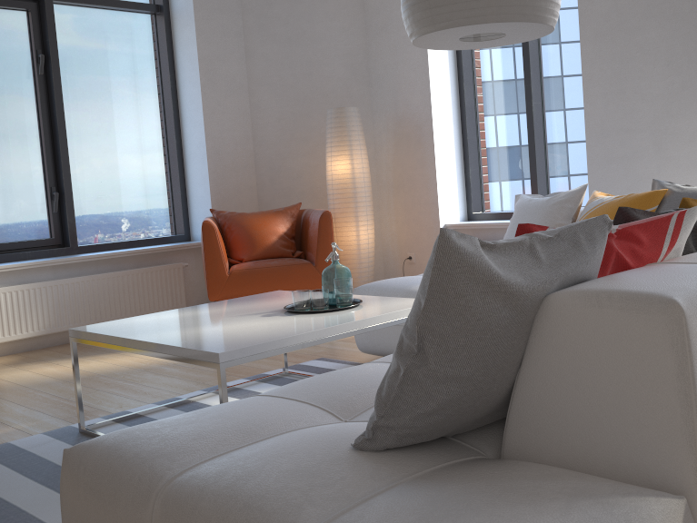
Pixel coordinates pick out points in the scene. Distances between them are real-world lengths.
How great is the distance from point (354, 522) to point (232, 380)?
2.97 meters

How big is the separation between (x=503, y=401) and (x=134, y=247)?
514 cm

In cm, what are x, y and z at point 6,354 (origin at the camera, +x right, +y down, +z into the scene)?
(-226, 62, 547)

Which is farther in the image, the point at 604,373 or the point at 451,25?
the point at 451,25

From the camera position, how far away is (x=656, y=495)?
1256 millimetres

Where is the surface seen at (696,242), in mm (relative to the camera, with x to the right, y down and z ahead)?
(883, -47, 2007)

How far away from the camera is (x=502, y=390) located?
1.51 metres

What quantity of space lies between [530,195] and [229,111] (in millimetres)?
2930

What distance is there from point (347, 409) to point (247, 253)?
382 cm

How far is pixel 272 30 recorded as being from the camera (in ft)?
21.4

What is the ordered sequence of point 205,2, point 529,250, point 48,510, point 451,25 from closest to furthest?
point 529,250 < point 48,510 < point 451,25 < point 205,2

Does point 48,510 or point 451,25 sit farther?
point 451,25

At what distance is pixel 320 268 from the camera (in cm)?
548

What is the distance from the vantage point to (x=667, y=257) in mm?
1813

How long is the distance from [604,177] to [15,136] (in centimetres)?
408

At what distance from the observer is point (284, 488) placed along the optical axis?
139 centimetres

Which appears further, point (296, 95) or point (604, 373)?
point (296, 95)

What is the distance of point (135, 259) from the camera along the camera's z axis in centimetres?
610

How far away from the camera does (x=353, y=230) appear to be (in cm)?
613

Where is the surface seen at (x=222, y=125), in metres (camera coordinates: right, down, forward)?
(-1.00, -1.08, 6.42)

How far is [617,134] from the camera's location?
5.00 metres

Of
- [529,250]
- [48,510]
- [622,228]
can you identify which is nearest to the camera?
[529,250]

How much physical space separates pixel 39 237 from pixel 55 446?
305 cm
